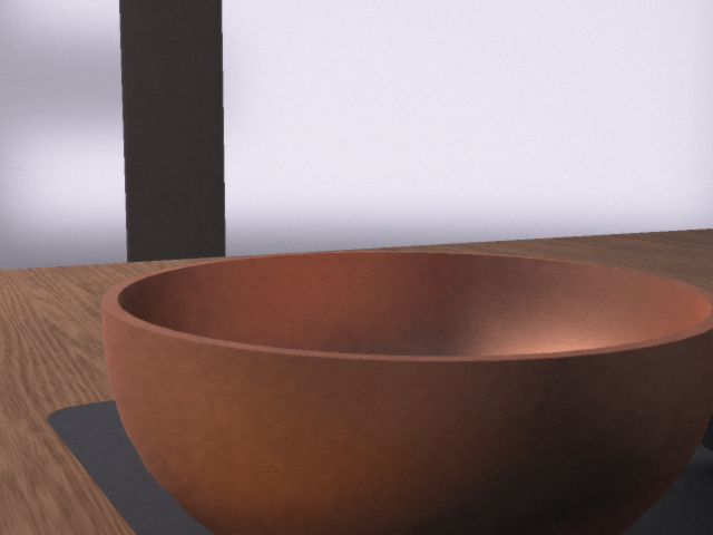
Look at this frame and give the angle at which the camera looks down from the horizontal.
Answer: 8 deg
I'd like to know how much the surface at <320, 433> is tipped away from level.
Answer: 84 deg
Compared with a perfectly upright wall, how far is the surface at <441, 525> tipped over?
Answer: 26 deg
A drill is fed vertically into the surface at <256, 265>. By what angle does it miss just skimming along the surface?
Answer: 1 deg
